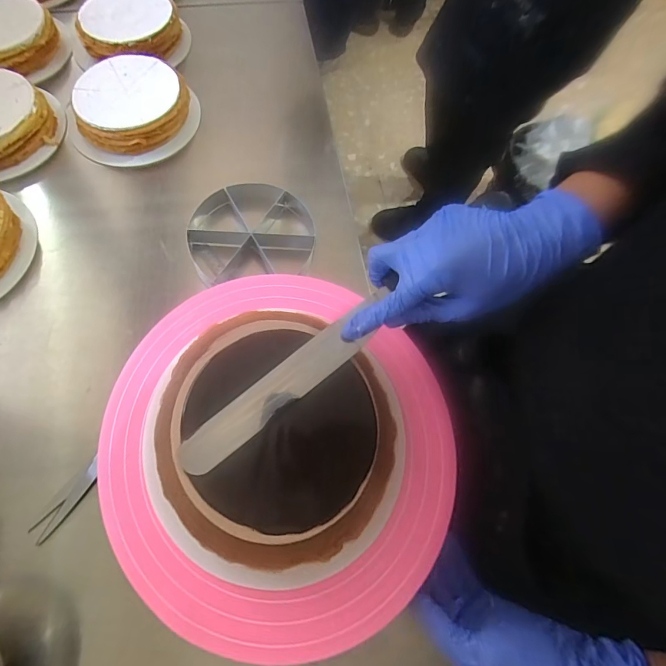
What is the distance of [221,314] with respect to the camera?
39.9 centimetres

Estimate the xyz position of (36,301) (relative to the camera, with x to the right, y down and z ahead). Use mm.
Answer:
(-386, -45, 503)

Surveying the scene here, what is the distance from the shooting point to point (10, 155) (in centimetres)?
53.9

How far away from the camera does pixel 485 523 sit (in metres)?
0.396

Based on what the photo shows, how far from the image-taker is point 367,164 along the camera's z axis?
154.2 cm

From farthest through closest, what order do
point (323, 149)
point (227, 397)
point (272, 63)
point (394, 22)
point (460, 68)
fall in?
point (394, 22), point (272, 63), point (460, 68), point (323, 149), point (227, 397)

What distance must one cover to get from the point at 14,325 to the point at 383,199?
125.6 cm

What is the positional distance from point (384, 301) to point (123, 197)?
0.461 m

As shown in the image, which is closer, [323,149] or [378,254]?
[378,254]

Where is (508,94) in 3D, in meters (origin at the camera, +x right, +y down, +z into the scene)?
(0.333, -0.466, 0.793)

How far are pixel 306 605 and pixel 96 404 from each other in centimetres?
31.4

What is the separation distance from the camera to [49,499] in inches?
17.82

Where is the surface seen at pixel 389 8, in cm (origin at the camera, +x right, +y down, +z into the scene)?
(27.0, -154.8, 182.1)

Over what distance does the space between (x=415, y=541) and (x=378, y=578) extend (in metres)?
0.038

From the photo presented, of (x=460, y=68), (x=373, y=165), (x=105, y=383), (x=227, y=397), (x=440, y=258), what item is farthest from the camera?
(x=373, y=165)

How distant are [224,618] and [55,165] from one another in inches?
25.24

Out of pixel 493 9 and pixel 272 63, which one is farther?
pixel 272 63

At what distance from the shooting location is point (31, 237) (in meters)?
0.534

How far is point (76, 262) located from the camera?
20.75 inches

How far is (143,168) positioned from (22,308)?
269 mm

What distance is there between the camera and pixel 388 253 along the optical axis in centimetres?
31.4

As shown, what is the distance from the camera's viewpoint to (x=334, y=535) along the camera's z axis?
0.309 meters

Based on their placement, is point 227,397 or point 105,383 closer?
point 227,397
